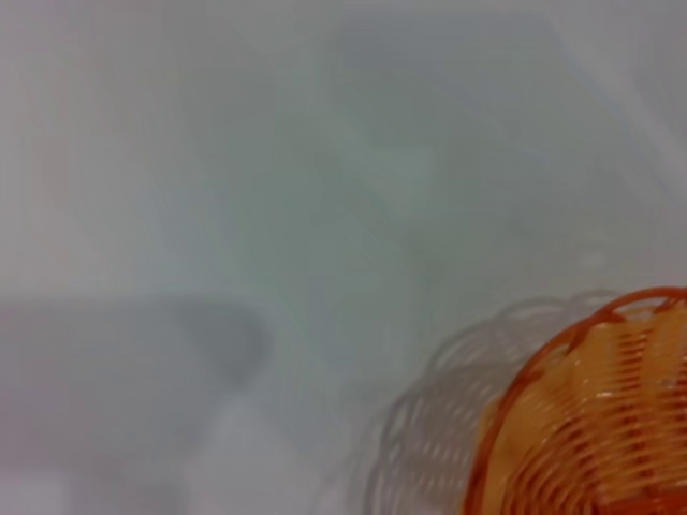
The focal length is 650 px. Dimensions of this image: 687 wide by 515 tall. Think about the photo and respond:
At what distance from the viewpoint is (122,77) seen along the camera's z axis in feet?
0.783

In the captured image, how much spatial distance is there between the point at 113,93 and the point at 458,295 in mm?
145

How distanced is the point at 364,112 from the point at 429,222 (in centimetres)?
5.1

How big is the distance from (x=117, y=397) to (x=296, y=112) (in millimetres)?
122

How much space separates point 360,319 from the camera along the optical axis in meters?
0.231

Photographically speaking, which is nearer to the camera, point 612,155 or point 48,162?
point 48,162

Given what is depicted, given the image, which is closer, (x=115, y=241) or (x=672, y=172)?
(x=115, y=241)

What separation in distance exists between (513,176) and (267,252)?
10.7 centimetres

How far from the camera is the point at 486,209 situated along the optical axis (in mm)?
258

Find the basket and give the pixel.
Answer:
(601,418)

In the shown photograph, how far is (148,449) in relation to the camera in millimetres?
203

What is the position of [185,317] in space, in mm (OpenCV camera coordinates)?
(-50, 19, 217)

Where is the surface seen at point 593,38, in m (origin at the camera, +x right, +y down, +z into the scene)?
(0.115, -0.100, 0.297)

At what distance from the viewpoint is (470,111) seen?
0.884ft

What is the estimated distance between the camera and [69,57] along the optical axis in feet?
0.776

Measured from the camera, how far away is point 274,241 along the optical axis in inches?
9.14

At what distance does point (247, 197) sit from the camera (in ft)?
0.771
